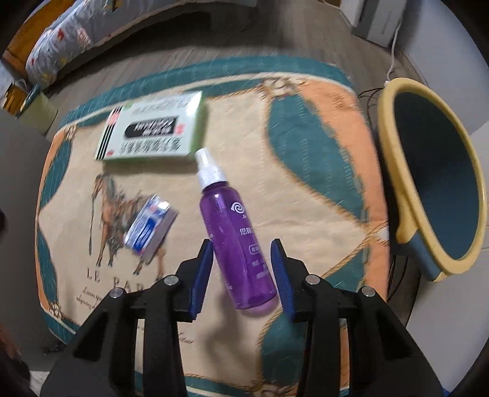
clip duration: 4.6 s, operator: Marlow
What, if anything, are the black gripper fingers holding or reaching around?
The fingers are on either side of a purple bottle with a white cap, though it's hard to tell if they're gripping it yet.
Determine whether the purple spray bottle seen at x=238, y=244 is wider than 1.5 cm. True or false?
True
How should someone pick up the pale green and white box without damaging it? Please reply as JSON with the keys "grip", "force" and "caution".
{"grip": "across its two long sides", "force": "light", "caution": "avoid squeezing hard, as a thin carton could crush"}
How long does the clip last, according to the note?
4.6 s
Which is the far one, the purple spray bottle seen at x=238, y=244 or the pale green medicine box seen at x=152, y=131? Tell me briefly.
It would be the pale green medicine box.
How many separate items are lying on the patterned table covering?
Three items
